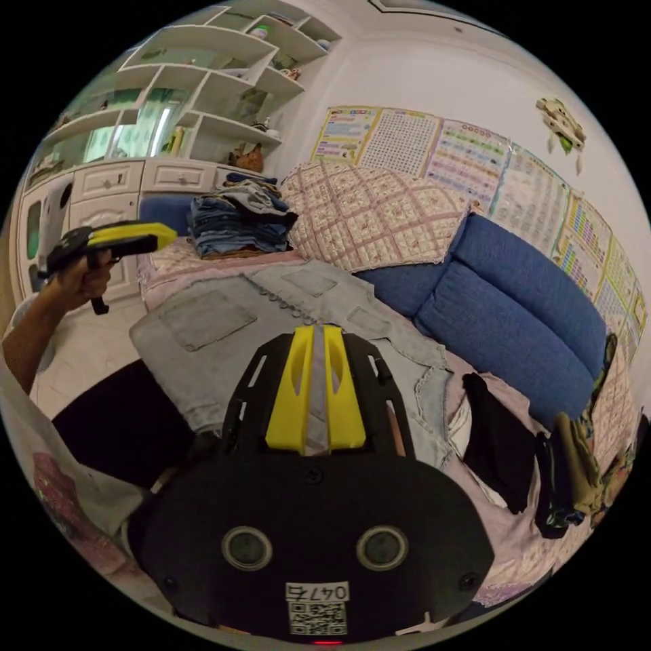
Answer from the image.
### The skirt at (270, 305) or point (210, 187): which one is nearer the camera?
skirt at (270, 305)

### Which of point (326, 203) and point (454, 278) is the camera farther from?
point (326, 203)

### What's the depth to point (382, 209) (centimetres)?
125.9

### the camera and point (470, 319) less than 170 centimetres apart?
yes

